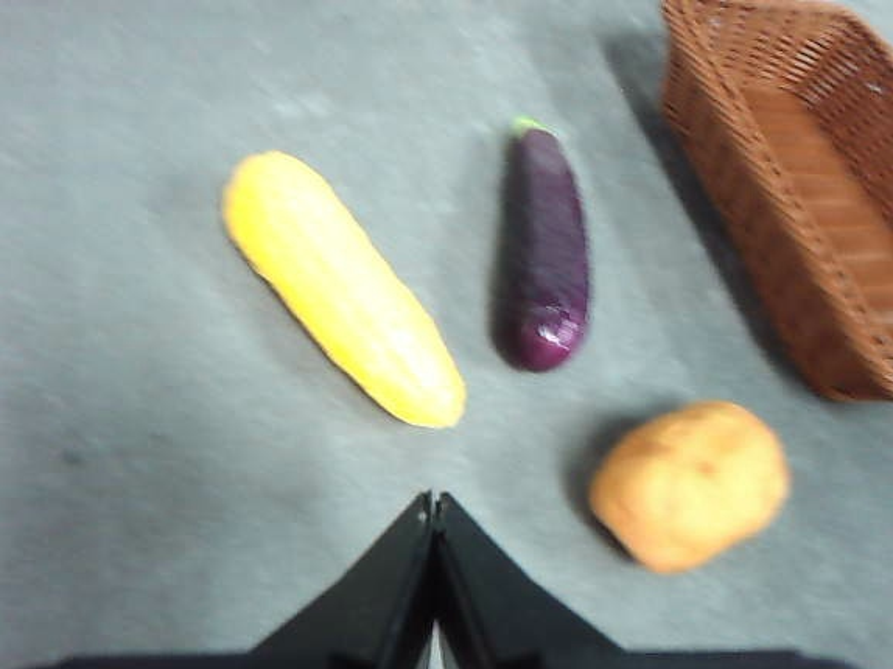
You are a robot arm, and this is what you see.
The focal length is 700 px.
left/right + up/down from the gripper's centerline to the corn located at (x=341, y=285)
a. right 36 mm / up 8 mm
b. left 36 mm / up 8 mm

b

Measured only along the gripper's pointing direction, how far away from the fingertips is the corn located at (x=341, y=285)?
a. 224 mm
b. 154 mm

b

